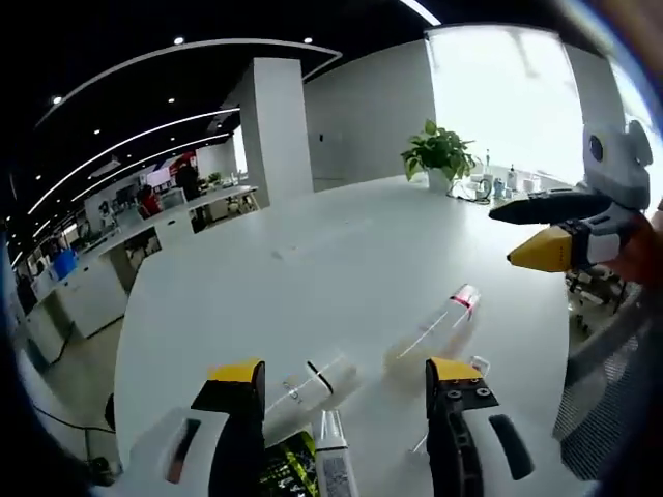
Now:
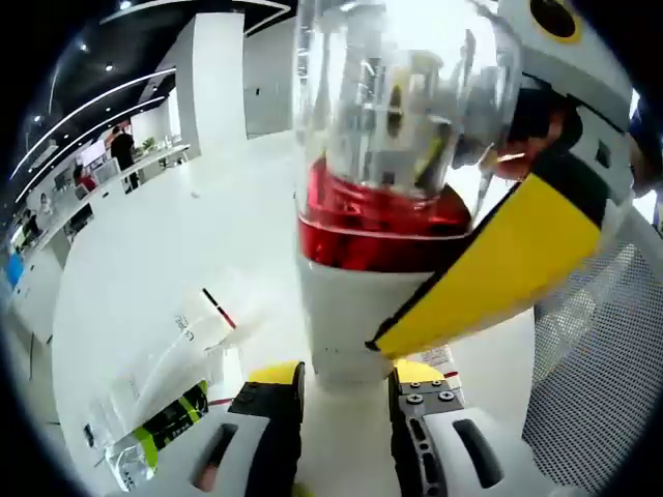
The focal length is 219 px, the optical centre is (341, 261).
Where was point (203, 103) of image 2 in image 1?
[269, 147]
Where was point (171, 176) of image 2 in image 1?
[245, 224]
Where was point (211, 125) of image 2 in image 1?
[278, 170]
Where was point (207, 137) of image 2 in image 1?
[275, 181]
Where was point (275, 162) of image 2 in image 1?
[351, 226]
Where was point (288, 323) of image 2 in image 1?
[377, 393]
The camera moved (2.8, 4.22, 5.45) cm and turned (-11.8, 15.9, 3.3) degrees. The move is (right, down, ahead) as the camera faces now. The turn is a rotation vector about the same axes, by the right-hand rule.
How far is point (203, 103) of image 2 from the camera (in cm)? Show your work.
Match in image 1: (269, 147)
Lens distortion: too large to triangulate
Depth by eye ≈ 157.1 cm
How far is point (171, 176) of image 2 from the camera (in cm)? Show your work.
Match in image 1: (245, 224)
Lens distortion: too large to triangulate
Depth by eye ≈ 56.0 cm
